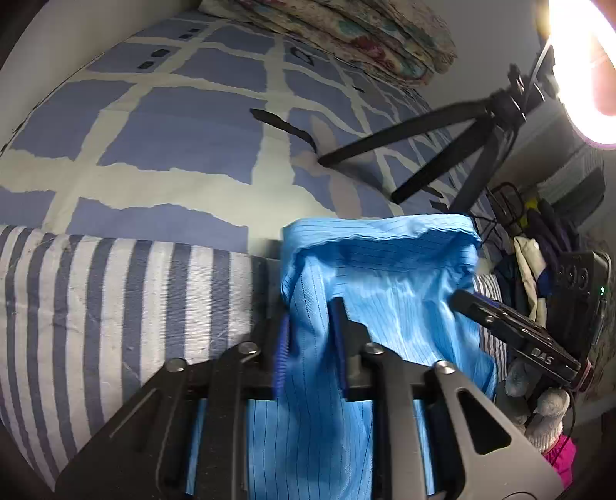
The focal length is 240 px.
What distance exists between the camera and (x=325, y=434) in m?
0.08

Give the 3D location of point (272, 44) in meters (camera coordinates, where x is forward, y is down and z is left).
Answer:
(0.345, -0.401, 0.073)

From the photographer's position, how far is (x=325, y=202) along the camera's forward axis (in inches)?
7.30

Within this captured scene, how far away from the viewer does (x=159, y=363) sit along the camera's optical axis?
8.1 centimetres

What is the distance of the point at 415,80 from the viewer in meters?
0.58

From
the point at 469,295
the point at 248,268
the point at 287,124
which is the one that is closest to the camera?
the point at 248,268

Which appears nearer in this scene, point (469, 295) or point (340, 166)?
point (469, 295)

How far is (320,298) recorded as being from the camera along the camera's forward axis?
100mm

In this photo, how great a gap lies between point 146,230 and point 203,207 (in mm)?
38

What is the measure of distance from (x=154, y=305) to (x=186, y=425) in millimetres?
63

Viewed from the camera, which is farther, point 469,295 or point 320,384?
point 469,295

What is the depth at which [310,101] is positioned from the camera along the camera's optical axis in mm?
266

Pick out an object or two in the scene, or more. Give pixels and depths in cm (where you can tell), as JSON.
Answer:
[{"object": "light blue pinstriped garment", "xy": [385, 276], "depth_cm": 14.1}, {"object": "striped cushion", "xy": [116, 299], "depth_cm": 8.2}, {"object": "bright ring lamp", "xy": [585, 70]}, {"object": "bed sheet", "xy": [172, 126], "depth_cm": 14.8}, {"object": "black tripod", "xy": [454, 154], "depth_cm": 18.2}, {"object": "folded floral quilt", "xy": [346, 30]}]

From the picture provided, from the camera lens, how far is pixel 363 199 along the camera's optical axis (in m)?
0.21

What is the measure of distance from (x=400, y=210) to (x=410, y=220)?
0.12 metres

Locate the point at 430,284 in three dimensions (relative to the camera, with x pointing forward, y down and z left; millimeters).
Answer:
(152, 28, -86)

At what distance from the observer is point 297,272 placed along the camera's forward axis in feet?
0.36

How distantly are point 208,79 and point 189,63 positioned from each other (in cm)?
5.5
